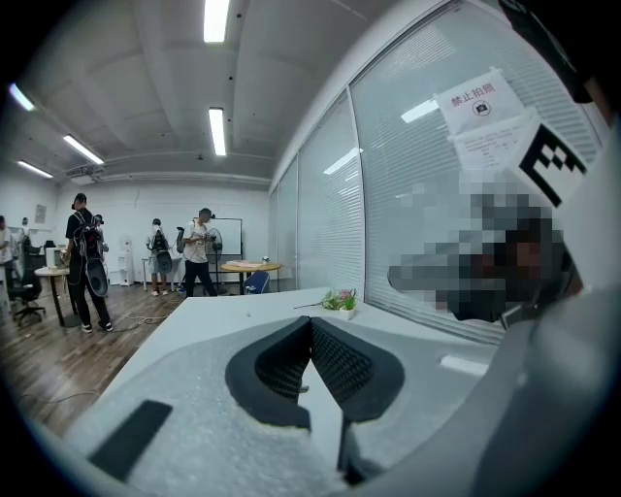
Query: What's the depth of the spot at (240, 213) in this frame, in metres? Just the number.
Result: 3.58
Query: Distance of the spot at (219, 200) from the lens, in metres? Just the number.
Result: 3.35
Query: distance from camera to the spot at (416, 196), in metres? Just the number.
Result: 0.54
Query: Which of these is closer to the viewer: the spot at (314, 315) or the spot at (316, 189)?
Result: spot at (314, 315)
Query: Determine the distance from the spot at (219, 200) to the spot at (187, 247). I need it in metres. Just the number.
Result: 1.95
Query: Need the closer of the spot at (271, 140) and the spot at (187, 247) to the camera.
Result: spot at (187, 247)
